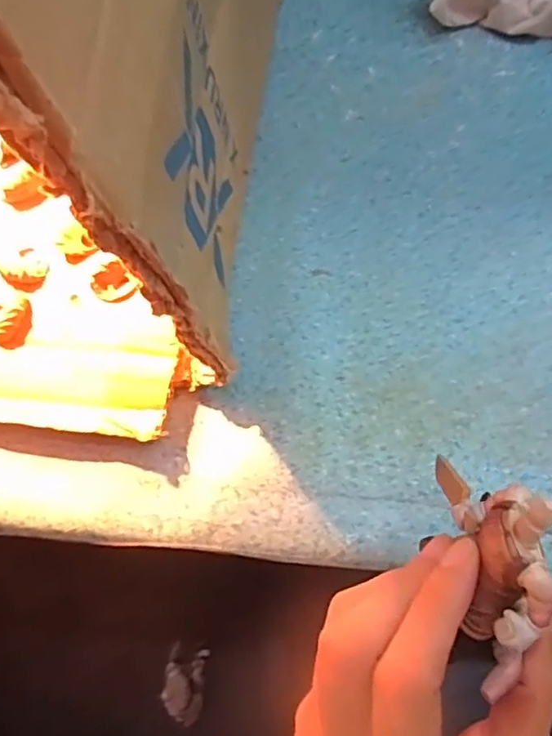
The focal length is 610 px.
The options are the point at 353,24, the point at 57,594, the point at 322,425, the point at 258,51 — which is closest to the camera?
the point at 322,425

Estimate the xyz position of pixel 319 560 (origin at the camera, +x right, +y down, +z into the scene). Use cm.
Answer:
(1.9, 7.9, 25.1)

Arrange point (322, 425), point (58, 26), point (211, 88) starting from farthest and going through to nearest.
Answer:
point (322, 425), point (211, 88), point (58, 26)

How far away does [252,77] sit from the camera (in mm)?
296

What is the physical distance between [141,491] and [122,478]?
11mm

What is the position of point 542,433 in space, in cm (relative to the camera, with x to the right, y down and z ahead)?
(11.5, 2.8, 25.0)

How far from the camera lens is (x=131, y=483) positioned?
0.273 meters

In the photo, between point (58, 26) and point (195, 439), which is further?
point (195, 439)

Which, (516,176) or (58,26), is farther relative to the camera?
(516,176)

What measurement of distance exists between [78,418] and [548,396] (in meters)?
0.202

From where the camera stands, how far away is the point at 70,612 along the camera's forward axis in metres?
0.667

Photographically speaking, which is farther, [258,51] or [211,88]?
[258,51]

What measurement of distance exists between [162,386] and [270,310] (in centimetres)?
5.9

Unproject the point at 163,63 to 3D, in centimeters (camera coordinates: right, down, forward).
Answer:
(-3.1, -8.8, 18.2)

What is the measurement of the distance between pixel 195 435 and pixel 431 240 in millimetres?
143

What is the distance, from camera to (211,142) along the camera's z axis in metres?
0.242

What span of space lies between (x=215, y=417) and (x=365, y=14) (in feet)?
0.785

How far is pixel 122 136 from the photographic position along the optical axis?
15.3cm

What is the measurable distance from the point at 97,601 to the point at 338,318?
535 mm

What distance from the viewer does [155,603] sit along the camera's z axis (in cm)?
72.2

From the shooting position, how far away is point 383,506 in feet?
0.829

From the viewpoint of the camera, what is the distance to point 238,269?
29.9cm

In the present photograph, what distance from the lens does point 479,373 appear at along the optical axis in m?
0.263
